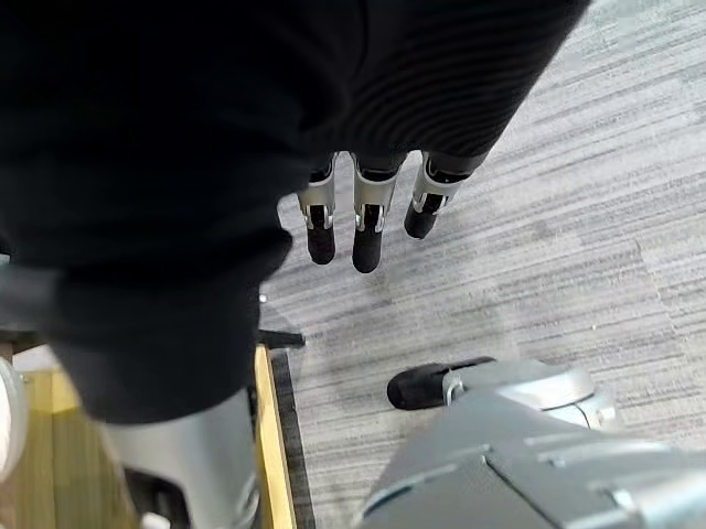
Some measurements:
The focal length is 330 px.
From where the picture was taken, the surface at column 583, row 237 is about 489 mm away.
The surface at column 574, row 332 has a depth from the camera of 473 mm.
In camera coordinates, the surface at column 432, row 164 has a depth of 116 mm.
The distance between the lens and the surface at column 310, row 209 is 141 mm.
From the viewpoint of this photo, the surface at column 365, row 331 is 569 mm away.
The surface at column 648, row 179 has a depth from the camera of 475 mm.
